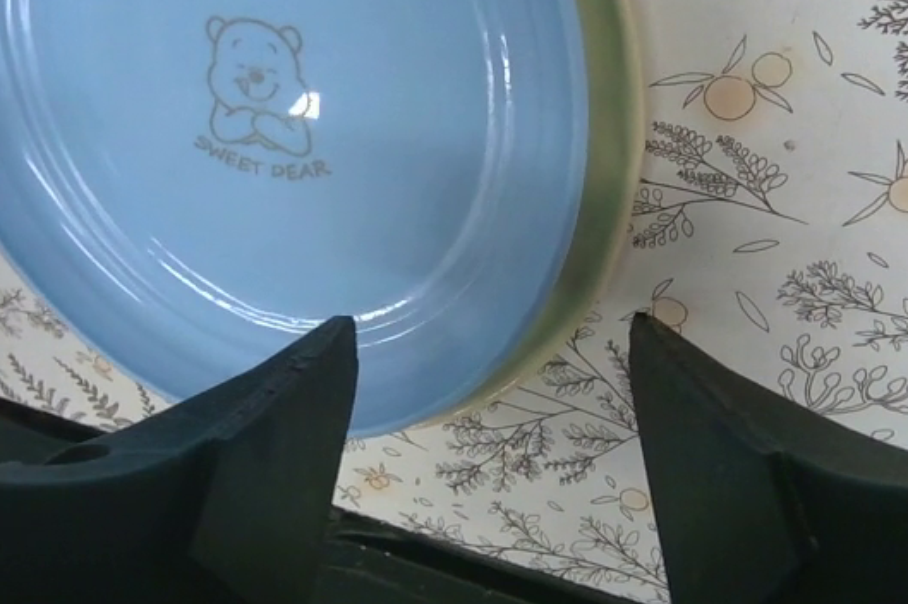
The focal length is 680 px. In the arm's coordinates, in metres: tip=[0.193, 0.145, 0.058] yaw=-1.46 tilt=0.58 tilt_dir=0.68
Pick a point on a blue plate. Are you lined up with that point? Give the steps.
Blue plate: at (266, 71)
Where the gripper would land: (513, 303)
Error right in the picture ≈ -0.075 m
Error up in the picture ≈ 0.049 m
Picture right, in the arm's axes = (cos(yaw), sin(yaw)) = (cos(-1.46), sin(-1.46)) = (0.111, -0.994)
Picture up, in the arm's axes = (-sin(yaw), cos(yaw)) = (0.994, 0.111)
Move = error right · picture right + error up · picture up = -0.075 · (0.111, -0.994) + 0.049 · (0.994, 0.111) = (0.040, 0.080) m
Target = tip + move = (0.193, 0.145) + (0.040, 0.080) = (0.233, 0.225) m
Distance to move = √(0.040² + 0.080²) = 0.089 m
Lined up (within 0.02 m)? 0.089 ≥ 0.02, so no
